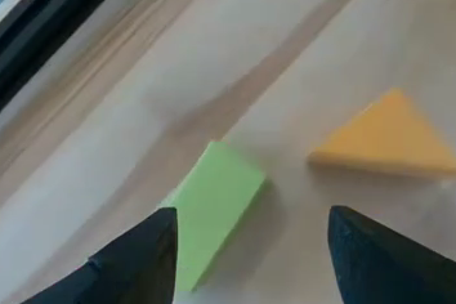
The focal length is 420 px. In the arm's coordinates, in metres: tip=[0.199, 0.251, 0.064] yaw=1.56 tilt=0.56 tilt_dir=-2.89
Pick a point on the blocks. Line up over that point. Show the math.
Blocks: at (217, 206)
Spot straight below the gripper: (272, 231)
Error right in the image ≈ -0.023 m
Error up in the image ≈ 0.011 m
Image right, in the arm's axes = (cos(yaw), sin(yaw)) = (cos(1.56), sin(1.56)) = (0.011, 1.000)
Image up, in the arm's axes = (-sin(yaw), cos(yaw)) = (-1.000, 0.011)
Move = error right × image right + error up × image up = -0.023 × (0.011, 1.000) + 0.011 × (-1.000, 0.011) = (-0.011, -0.023) m
New position = tip + move = (0.199, 0.251) + (-0.011, -0.023) = (0.188, 0.228) m
Length of the move = √((-0.011)² + (-0.023)²) = 0.025 m
Lined up before the move (within 0.02 m)? 0.025 ≥ 0.02, so no
